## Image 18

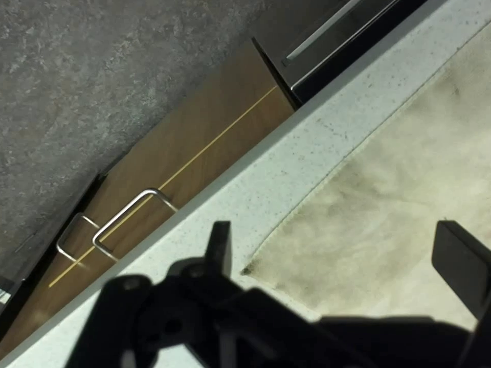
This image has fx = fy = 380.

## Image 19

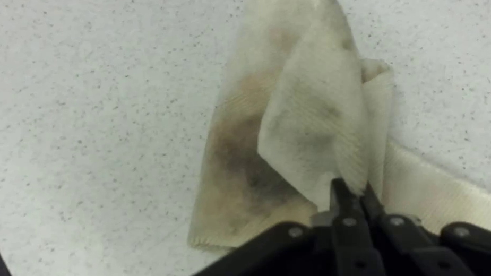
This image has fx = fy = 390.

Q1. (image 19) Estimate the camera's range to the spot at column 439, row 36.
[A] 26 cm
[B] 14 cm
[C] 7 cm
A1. A

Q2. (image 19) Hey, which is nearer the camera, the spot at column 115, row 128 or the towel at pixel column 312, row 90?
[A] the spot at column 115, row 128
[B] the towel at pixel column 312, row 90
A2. B

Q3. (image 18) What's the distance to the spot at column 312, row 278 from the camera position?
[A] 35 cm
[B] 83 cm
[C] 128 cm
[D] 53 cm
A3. A

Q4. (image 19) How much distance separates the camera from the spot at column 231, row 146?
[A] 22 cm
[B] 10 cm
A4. A

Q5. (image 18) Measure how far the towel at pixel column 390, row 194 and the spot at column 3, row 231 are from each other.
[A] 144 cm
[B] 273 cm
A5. A

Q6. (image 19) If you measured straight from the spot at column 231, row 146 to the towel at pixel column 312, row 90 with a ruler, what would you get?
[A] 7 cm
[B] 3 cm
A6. A

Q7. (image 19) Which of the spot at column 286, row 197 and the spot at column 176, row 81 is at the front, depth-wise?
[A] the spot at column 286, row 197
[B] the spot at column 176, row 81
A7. A

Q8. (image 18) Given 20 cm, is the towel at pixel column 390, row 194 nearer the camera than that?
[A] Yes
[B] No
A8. B

